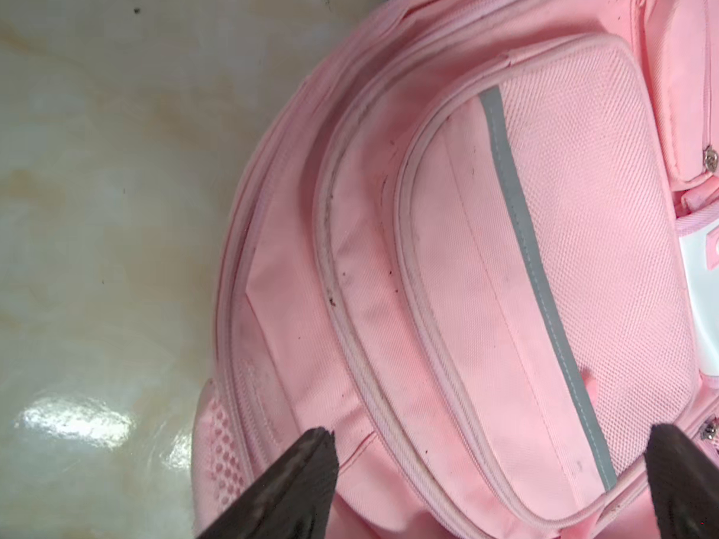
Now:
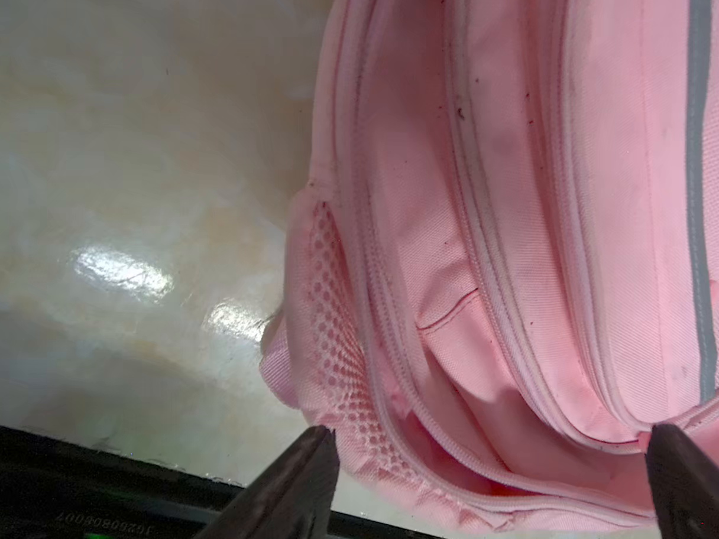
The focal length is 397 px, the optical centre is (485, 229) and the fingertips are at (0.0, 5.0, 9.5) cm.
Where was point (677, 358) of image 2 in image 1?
[571, 455]
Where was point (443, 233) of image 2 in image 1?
[340, 387]
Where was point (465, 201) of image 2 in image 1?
[349, 363]
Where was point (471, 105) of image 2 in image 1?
[341, 293]
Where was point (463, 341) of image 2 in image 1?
[368, 479]
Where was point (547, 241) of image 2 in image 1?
[429, 380]
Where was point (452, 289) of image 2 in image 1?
[352, 435]
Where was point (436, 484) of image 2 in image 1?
out of view
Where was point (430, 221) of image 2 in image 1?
[326, 381]
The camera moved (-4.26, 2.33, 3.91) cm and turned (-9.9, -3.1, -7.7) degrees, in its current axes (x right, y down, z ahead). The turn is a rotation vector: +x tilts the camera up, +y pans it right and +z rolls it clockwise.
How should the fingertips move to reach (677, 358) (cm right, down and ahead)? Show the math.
In image 1: (571, 455)
Lens distortion: small
With the camera's turn undone = (571, 455) rotated by (9.9, 3.1, 7.7) degrees = (561, 383)
Disparity in x = 561 - 677 = -116 px
Pixels from centre = 561 - 485 = 76 px
Depth = (focal length * move right - pixels from centre * move ahead) / disparity = (397 * (-4.26) - 76 * 3.91) / (-116) = (-1691.22 - 297.16) / (-116) = -1988.38 / (-116) = 17.1 cm
Right of the camera: about 8.4 cm
Down from the camera: about 5.2 cm
Offset = (right, down, depth) - fingertips = (8.4, 5.2, 17.1) - (0.0, 5.0, 9.5) = (8.4, 0.2, 7.6) cm
Would the fingertips close on that exact spot? no
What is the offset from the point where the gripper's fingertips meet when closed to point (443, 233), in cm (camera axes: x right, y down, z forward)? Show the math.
In image 1: (340, 387)
Lens distortion: small
With the camera's turn undone = (340, 387) rotated by (9.9, 3.1, 7.7) degrees = (356, 292)
Disparity in x = 356 - 443 = -87 px
Pixels from centre = 356 - 485 = -129 px
Depth = (focal length * move right - pixels from centre * move ahead) / disparity = (397 * (-4.26) - (-129) * 3.91) / (-87) = (-1691.22 - (-504.39)) / (-87) = -1186.83 / (-87) = 13.6 cm
Right of the camera = (x - centre x) * depth / focal length = (443 - 485) * 13.6 / 397 = -1.4 cm
Down from the camera = (y - centre y) * depth / focal length = (233 - 229) * 13.6 / 397 = 0.1 cm
Offset = (right, down, depth) - fingertips = (-1.4, 0.1, 13.6) - (0.0, 5.0, 9.5) = (-1.4, -4.9, 4.1) cm
Would the fingertips close on that exact spot? no
